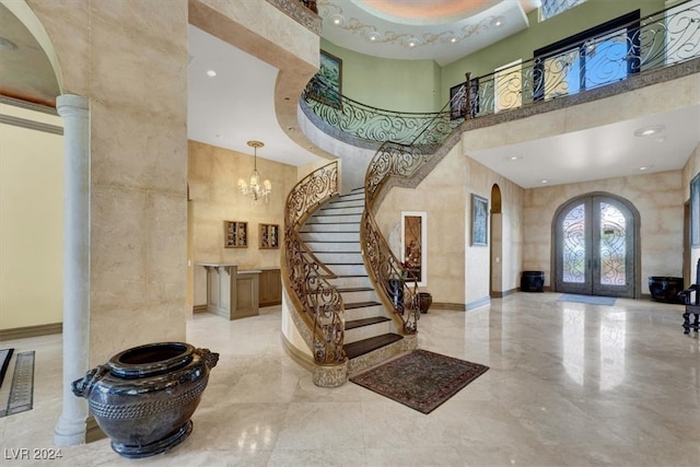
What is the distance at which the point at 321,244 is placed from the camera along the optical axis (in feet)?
19.0

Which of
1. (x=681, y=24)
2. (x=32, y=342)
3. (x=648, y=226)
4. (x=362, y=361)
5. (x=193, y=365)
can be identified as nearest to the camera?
(x=193, y=365)

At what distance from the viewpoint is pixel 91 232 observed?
2.20 metres

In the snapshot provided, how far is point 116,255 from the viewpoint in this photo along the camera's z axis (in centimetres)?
229

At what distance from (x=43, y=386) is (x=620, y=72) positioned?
37.9ft

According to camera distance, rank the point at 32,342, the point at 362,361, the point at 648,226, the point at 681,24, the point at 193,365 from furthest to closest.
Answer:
the point at 648,226, the point at 681,24, the point at 32,342, the point at 362,361, the point at 193,365

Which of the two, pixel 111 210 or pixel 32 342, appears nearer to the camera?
pixel 111 210

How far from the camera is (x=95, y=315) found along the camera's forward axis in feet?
7.24

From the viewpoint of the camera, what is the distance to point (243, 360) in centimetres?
381

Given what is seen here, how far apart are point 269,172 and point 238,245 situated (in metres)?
2.13

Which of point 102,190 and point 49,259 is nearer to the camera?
point 102,190

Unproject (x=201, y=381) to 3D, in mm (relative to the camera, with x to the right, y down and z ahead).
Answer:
(-1060, 1056, 2117)

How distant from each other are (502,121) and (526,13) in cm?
481

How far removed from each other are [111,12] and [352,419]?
377 centimetres

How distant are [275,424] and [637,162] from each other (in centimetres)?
943

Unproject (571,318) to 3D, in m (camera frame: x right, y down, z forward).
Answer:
(4.45, 1.72, 5.95)

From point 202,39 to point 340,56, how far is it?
6130 millimetres

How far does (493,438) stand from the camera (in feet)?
7.30

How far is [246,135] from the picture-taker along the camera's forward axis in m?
6.15

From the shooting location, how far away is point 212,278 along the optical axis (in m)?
6.60

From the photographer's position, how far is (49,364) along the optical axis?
11.8ft

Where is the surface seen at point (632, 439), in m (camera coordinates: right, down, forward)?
(2.11, 1.53, 2.21)

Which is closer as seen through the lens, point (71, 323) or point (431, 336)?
point (71, 323)
